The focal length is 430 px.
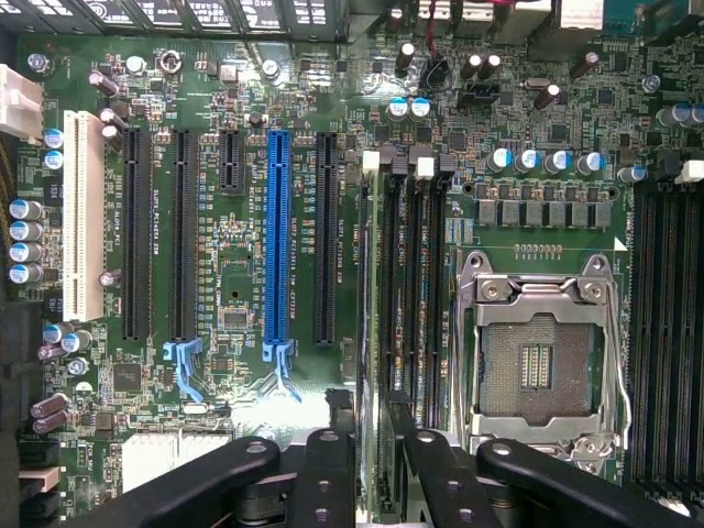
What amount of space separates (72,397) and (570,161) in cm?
24.4

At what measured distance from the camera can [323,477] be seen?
0.289 feet

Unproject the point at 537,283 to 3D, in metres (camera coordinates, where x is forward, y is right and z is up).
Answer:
(0.192, 0.083, -0.006)

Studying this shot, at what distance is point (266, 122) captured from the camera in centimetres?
19.1

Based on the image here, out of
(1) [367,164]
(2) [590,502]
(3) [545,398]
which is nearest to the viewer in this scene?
(2) [590,502]

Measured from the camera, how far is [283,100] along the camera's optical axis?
0.19 m

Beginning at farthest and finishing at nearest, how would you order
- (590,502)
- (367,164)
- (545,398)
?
1. (545,398)
2. (367,164)
3. (590,502)

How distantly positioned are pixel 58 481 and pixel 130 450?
0.136 feet

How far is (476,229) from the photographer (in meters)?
0.20

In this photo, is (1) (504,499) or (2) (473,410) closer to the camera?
(1) (504,499)

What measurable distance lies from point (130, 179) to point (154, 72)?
0.05 m

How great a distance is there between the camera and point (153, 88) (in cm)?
18.8

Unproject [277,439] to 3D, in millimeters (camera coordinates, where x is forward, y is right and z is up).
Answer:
(195, -33, -77)

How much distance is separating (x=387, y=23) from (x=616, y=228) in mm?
138

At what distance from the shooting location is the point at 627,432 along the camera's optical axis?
0.20 metres

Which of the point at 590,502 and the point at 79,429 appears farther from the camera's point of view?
the point at 79,429

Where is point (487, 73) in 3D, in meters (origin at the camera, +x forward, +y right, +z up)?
(0.187, 0.059, 0.085)

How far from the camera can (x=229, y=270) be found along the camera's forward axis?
0.19 meters

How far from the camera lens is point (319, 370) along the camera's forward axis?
0.20 m

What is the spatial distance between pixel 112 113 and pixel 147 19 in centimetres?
4.2

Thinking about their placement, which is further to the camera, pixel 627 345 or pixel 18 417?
pixel 627 345

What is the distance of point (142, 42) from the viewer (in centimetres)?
18.9

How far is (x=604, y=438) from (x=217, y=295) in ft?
0.61
